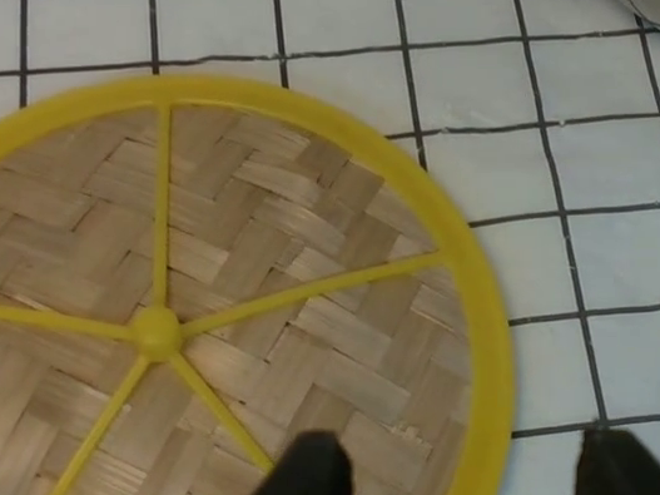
From where this photo was taken, how far away is the spot at column 362, row 40? -> 436 millimetres
how far apart the lid at column 137, row 328 and the spot at column 541, row 69 -> 188 millimetres
Depth order question: does the lid at column 137, row 328 come after the spot at column 485, row 18 going away from the camera? -> No
Can you see whether the spot at column 100, row 248 or the spot at column 541, row 69 is farther from the camera? -> The spot at column 541, row 69
Find the depth of the spot at column 560, row 247. -> 397 millimetres
How far back from the lens is the spot at column 9, row 168? -> 389 millimetres
Now find how far the spot at column 458, row 281 is from the spot at column 560, row 247. -> 48 millimetres
